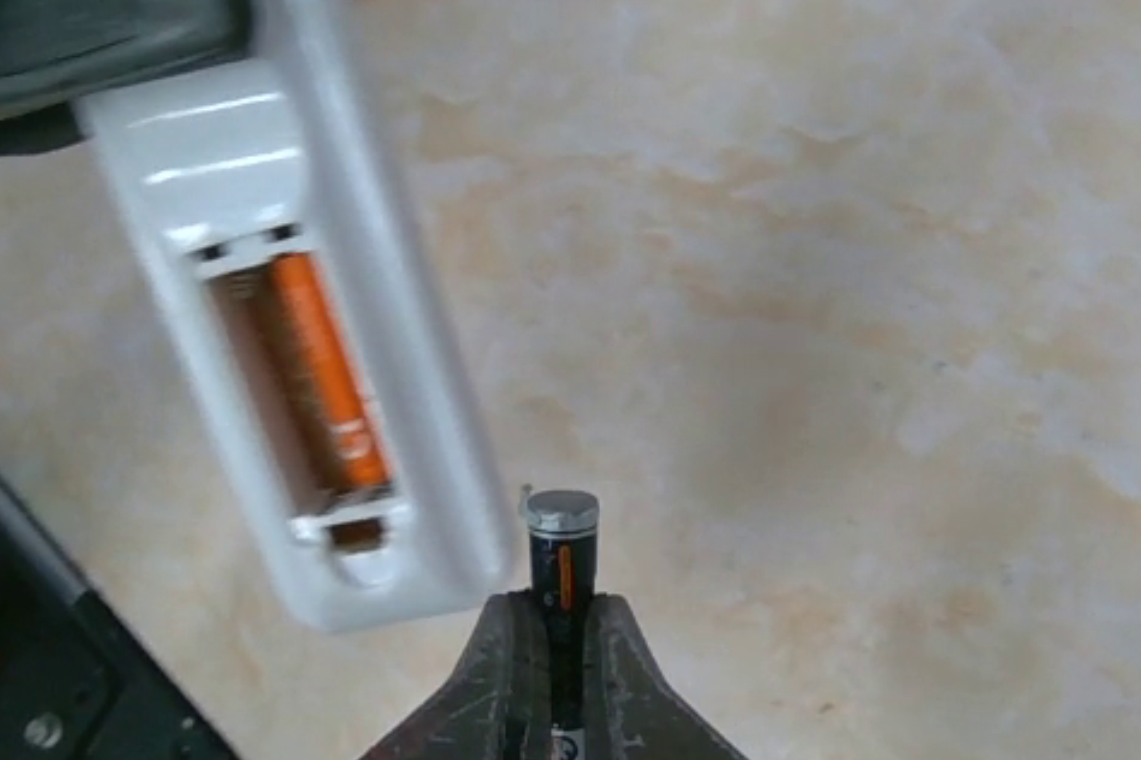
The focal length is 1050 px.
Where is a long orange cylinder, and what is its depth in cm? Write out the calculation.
Position in the image: (314, 330)
Edges: (288, 255), (370, 486)
Size in pixels = √((370 − 288)² + (486 − 255)²) = 245 px
Physical size ≈ 4.2 cm
Depth = focal length × physical size ÷ size in pixels = 1050 × 4.2 ÷ 245 = 18.0 cm
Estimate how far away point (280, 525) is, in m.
0.190
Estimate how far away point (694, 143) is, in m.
0.363
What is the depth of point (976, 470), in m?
0.310
